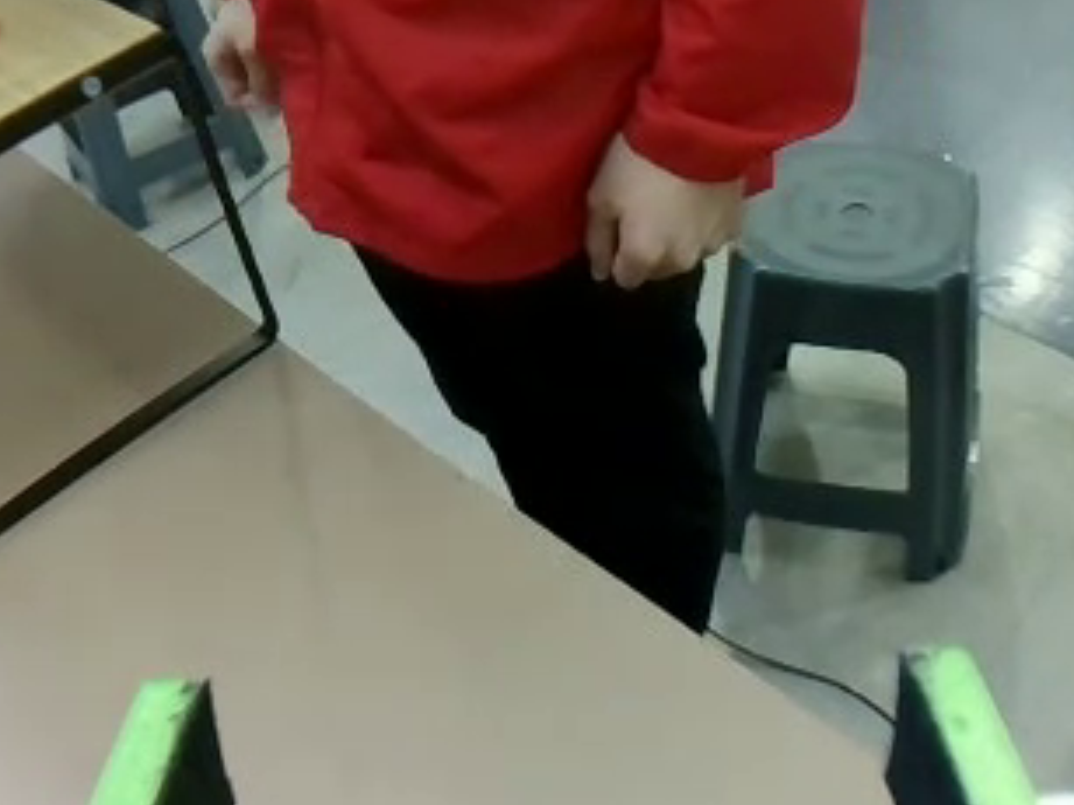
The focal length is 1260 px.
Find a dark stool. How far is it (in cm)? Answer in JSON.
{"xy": [858, 257], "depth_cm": 126.5}
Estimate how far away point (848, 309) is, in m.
1.27
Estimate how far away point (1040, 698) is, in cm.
123.9
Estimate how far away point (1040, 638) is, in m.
1.30
